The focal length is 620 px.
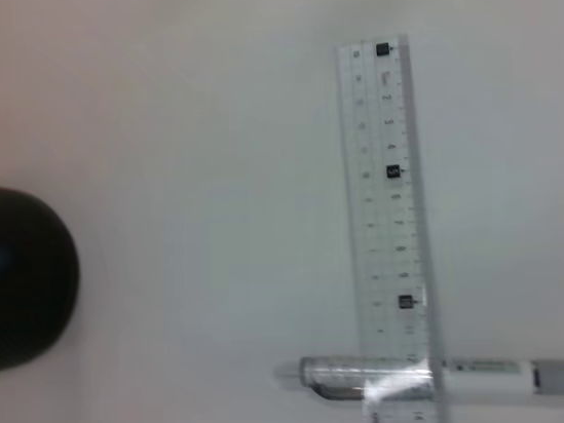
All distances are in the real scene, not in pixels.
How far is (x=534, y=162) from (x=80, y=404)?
0.21 metres

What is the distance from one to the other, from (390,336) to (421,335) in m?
0.01

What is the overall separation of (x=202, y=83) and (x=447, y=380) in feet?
0.50

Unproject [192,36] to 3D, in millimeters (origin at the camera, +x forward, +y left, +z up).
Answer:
(269, 38, 75)

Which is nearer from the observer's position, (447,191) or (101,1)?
(447,191)

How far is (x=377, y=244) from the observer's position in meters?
0.24

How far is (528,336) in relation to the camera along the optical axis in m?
0.23

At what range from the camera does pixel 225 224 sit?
25.8 centimetres

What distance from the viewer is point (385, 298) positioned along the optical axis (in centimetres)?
23.9

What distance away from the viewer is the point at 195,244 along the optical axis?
0.26 meters

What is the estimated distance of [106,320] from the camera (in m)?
0.27

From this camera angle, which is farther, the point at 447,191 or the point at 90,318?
the point at 90,318

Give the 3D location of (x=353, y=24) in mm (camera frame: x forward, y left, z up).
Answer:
(253, -29, 76)

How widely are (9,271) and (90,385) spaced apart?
0.06 meters

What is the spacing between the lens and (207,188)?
261 mm

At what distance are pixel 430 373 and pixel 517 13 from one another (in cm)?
13.9

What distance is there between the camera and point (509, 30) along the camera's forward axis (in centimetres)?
23.9

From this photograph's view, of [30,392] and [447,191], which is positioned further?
[30,392]

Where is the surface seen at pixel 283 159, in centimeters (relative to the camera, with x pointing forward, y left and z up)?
(25.4, 0.0, 2.1)

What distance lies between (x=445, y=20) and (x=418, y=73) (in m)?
0.02

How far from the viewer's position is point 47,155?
0.28 metres
